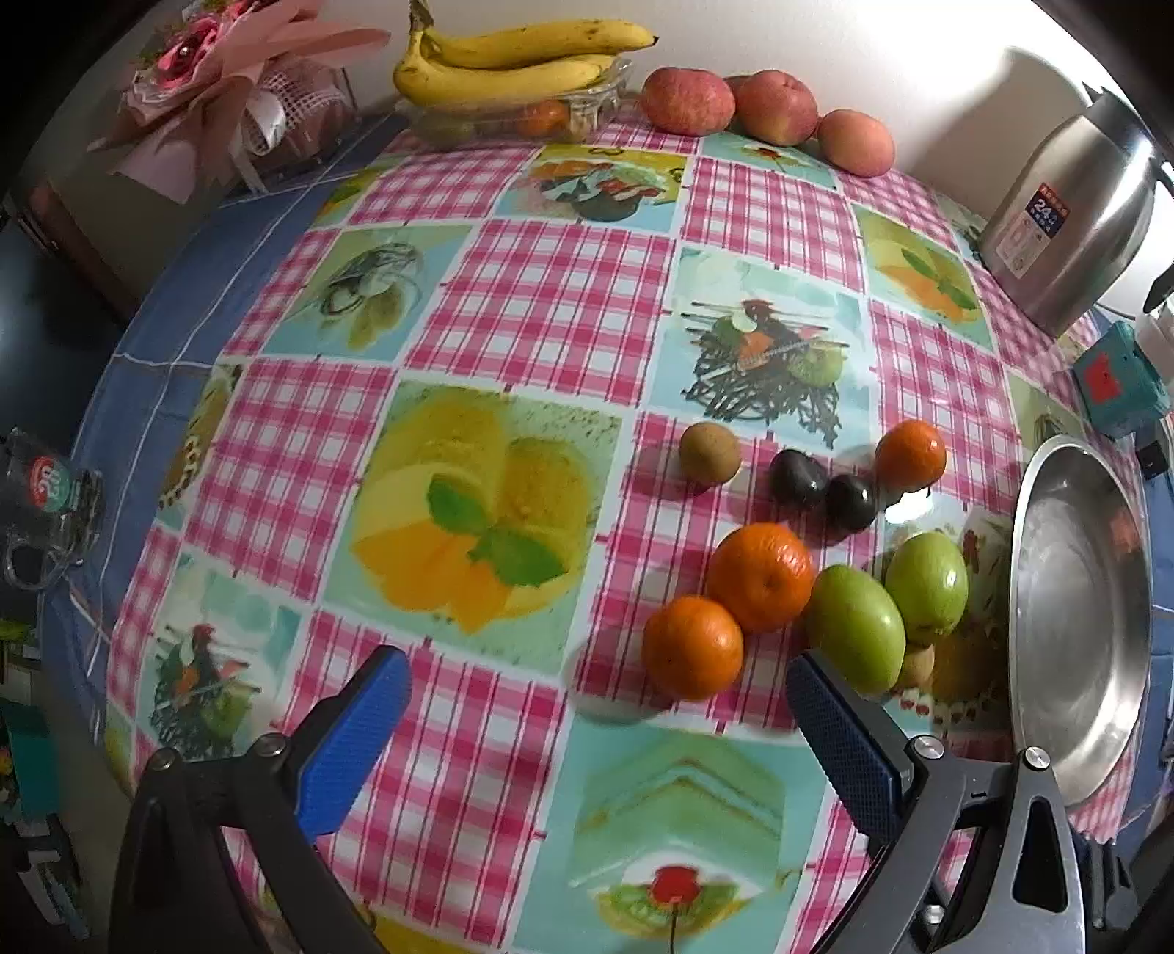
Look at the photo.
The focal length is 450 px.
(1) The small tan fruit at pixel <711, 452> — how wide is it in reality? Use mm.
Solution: 25
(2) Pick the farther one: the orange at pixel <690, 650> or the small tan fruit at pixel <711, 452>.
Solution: small tan fruit
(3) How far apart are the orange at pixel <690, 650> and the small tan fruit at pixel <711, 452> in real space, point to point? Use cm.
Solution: 7.7
